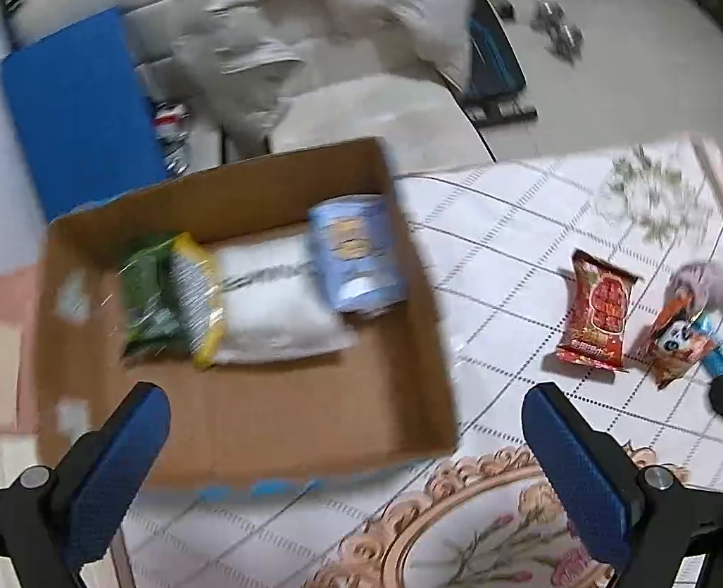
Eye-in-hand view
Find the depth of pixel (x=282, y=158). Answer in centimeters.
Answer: 32
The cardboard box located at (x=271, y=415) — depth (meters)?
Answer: 0.36
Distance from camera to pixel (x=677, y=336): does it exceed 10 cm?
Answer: yes
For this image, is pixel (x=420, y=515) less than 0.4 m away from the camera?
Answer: yes
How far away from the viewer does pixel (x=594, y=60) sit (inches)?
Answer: 52
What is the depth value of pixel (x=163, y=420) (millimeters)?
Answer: 105
